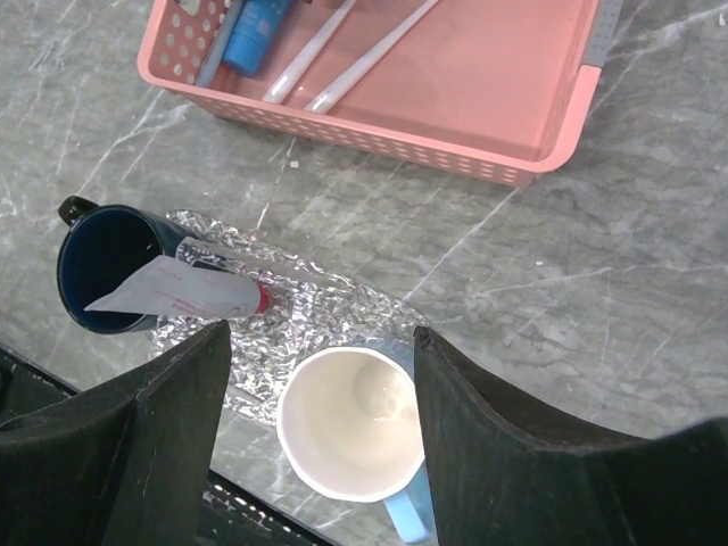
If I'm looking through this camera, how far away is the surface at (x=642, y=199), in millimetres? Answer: Close to 347 millimetres.
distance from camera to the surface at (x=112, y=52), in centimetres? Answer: Somewhere near 44.3 centimetres.
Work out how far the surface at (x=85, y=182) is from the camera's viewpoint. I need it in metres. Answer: It's roughly 0.439 metres from the lens.
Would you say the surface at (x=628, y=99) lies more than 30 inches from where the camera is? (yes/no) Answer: No.
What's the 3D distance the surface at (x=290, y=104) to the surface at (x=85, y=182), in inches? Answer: I get 8.2 inches.
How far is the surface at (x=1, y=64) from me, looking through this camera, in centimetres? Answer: That's 46.9 centimetres.
